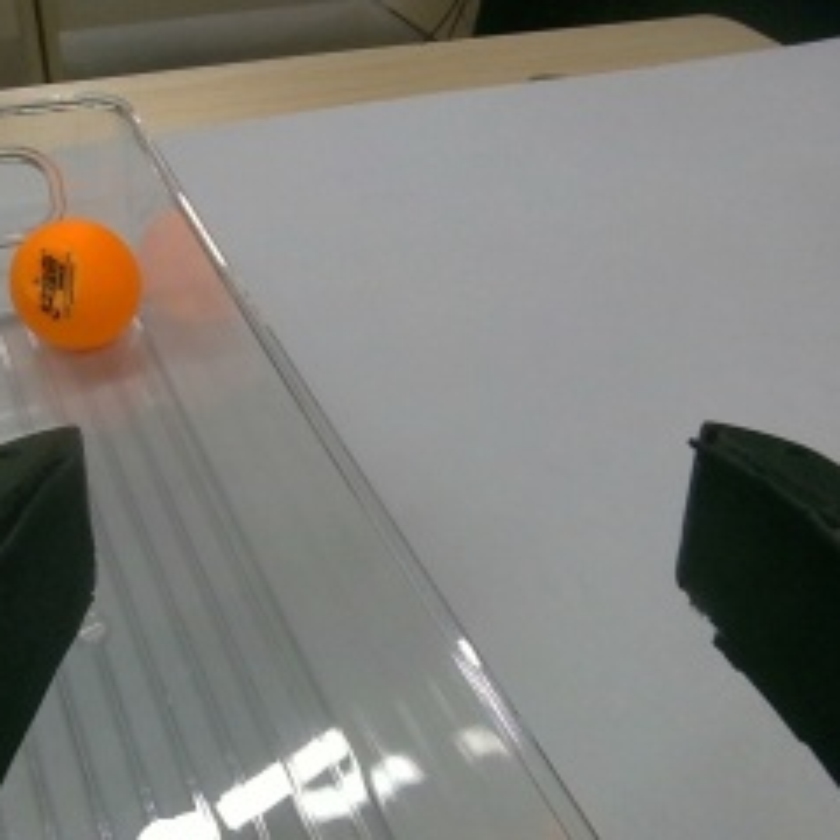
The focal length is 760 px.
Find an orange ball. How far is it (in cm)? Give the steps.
Pixel: (78, 274)
Opposite edges: (77, 218), (77, 348)
Apparent size = 348 - 218 = 130 px
True size ≈ 4.0 cm
Depth = focal length · true size / apparent size = 760 · 4.0 / 130 = 23.4 cm
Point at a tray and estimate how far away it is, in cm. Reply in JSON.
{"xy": [271, 708], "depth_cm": 18.4}
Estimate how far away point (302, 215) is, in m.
0.32
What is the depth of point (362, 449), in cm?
24.1
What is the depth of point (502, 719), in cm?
18.0
